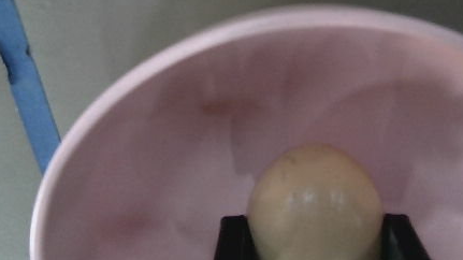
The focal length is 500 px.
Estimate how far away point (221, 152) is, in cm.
16.0
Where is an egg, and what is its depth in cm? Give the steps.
Pixel: (316, 211)
Edge pixels: (251, 232), (380, 232)
Span in the image = 380 − 251 = 129 px
True span ≈ 3.8 cm
Depth = focal length × true span / span in the image = 500 × 3.8 / 129 = 14.7 cm
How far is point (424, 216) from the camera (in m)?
0.162
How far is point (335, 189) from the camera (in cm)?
14.5
